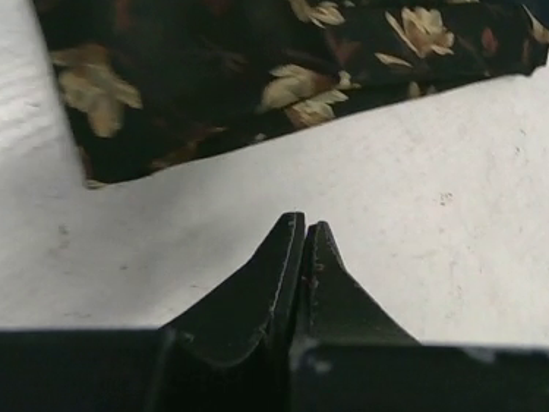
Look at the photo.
How much further from the camera does the spot at (360, 211) appear to be than the spot at (111, 100)? 8.6 cm
How much further from the camera does the spot at (453, 257) appear to be than the spot at (406, 365)? 23.3 cm
How much further from the camera does the spot at (530, 311) appear to be than the spot at (215, 104)? 12.8 cm
Is the gap between the camera and the spot at (31, 277) smaller than 8 cm? Reply YES or NO. NO
Please estimate how far the spot at (453, 257) lies from the spot at (530, 311). 6.1 cm
